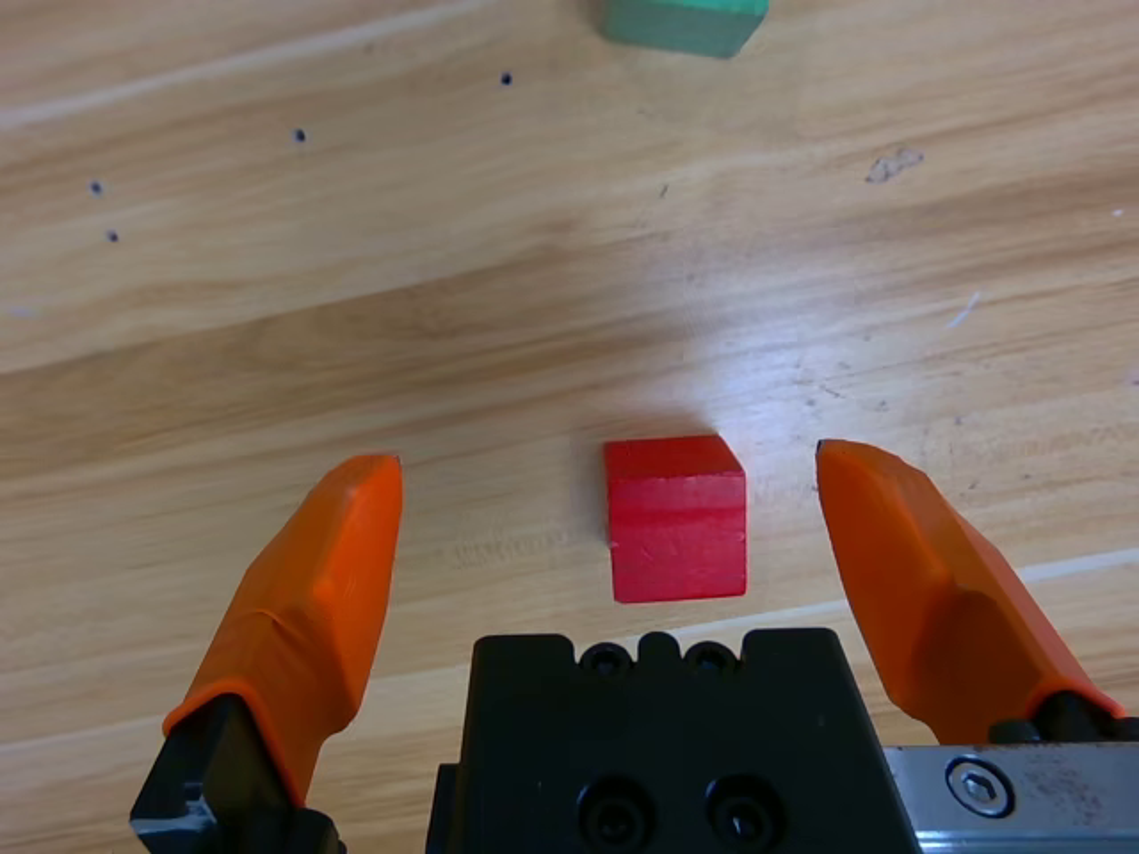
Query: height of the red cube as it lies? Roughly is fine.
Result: ~0.04 m
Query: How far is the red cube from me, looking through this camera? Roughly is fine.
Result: ~0.20 m
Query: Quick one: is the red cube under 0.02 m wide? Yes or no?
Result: No
